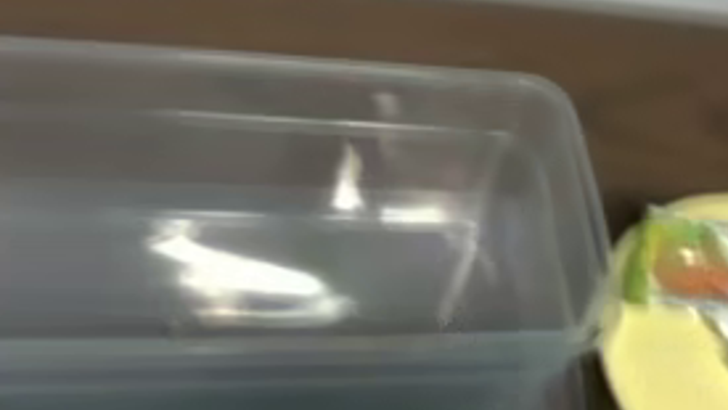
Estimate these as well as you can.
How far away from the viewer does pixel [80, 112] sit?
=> 38.5 cm
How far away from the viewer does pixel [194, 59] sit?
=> 36.7 cm
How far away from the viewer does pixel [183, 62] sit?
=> 36.6 cm
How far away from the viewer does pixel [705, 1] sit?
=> 55.8 cm
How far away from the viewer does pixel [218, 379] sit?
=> 29.4 cm
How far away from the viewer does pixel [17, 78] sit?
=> 37.1 cm
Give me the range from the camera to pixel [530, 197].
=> 38.2 cm
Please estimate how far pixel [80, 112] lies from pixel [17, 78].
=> 2.7 cm
